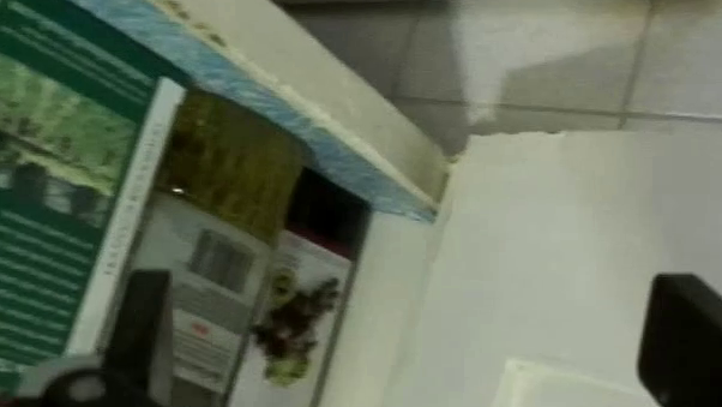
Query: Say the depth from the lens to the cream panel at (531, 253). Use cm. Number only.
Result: 30.2
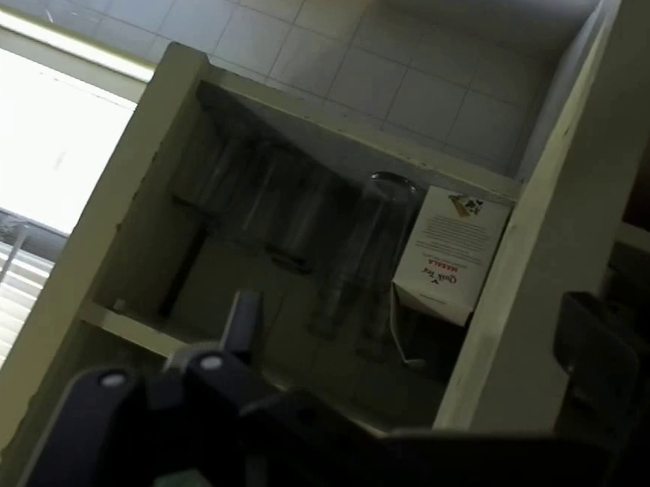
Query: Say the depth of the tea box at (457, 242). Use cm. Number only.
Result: 62.1
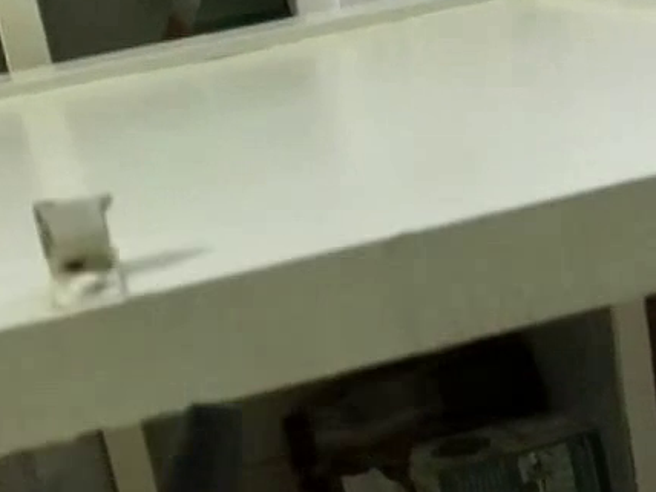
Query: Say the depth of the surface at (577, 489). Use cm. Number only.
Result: 71.5
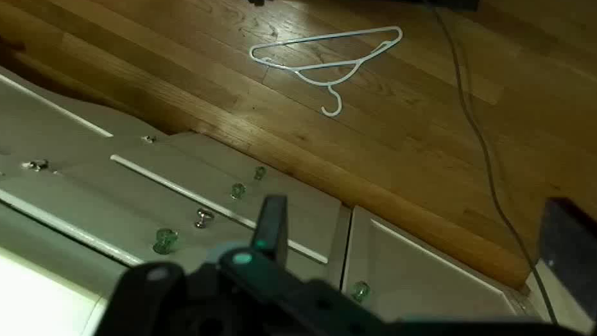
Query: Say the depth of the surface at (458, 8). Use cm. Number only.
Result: 108.1
